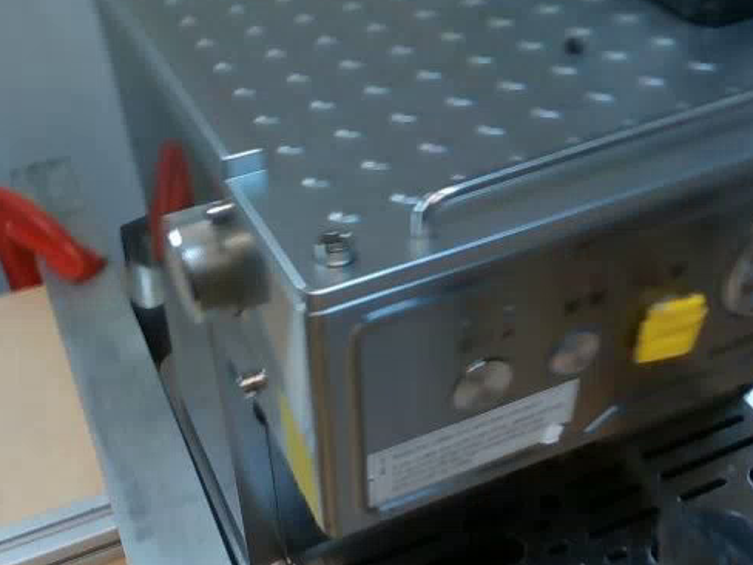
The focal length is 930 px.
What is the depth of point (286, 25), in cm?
30.6
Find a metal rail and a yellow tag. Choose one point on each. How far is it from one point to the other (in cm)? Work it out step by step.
Metal rail: pixel (131, 454), depth ≈ 53.4 cm
Yellow tag: pixel (670, 326), depth ≈ 26.7 cm
Gap across the image ≈ 21.0 cm
Depth gap = 53.4 - 26.7 = 26.7 cm
Straight-line distance = √(gap across the image² + depth gap²) = √(21.0² + 26.7²) = 34.0 cm
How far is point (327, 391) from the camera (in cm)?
24.2
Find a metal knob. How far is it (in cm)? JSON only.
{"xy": [213, 264], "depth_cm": 28.7}
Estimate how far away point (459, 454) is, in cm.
27.8
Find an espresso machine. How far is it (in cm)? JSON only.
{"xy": [448, 128], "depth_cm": 26.0}
